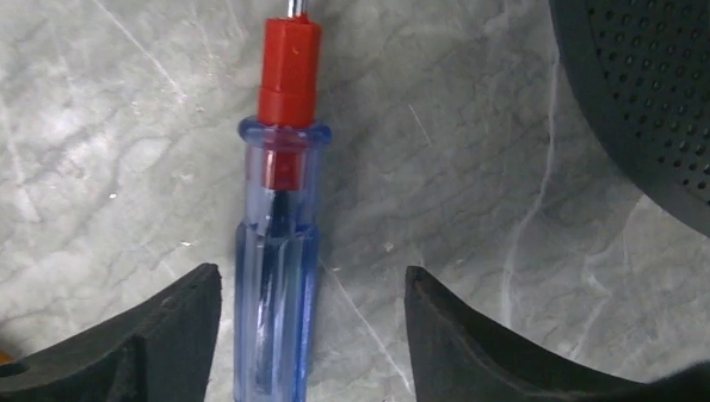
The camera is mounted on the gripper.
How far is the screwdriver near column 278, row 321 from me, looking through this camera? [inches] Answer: The screwdriver near column 278, row 321 sits about 5.8 in away.
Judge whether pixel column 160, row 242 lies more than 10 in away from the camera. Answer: no
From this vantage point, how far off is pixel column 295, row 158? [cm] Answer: 13.0 cm from the camera.
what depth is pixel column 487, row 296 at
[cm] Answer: Close to 16.3 cm.
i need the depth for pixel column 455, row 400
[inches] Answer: I'd say 3.4 in.
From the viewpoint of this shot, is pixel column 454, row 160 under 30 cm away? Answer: yes
